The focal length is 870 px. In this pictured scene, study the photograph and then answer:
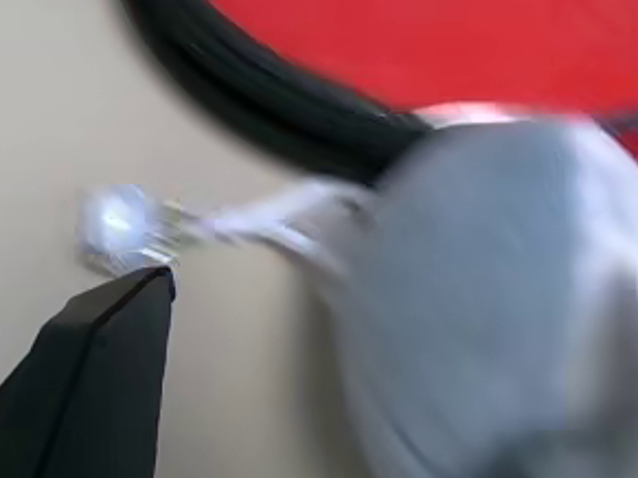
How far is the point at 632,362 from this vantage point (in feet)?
0.452

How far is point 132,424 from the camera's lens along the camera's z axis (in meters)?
0.107

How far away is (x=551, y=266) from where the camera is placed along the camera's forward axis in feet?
0.464

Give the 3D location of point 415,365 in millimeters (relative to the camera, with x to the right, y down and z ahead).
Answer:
(17, 22, 148)

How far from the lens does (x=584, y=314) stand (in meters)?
0.138

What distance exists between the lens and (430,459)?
0.475 feet

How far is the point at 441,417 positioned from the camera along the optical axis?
0.144m

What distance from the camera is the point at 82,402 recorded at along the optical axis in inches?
3.64

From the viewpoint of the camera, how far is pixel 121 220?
0.668 ft

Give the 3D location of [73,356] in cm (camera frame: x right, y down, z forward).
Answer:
(-2.7, 1.3, 9.6)

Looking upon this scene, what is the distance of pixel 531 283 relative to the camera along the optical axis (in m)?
0.142

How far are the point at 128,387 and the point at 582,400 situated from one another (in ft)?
0.238

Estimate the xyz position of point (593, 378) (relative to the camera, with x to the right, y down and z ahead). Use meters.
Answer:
(0.044, 0.022, 0.137)

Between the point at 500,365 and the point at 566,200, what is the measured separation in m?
0.030
